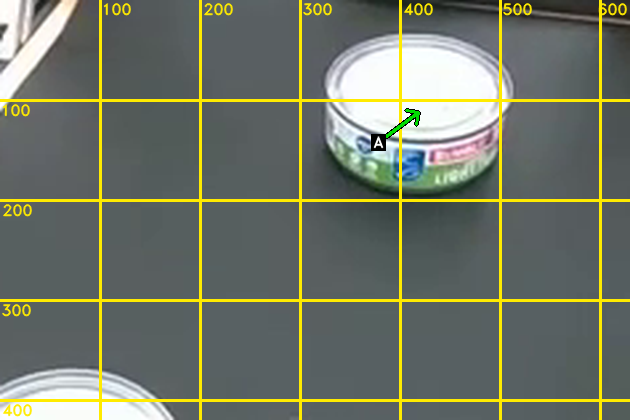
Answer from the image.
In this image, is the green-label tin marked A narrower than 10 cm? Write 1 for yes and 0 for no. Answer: 1
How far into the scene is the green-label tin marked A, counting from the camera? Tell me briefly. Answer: Its depth is about 38.9 cm.
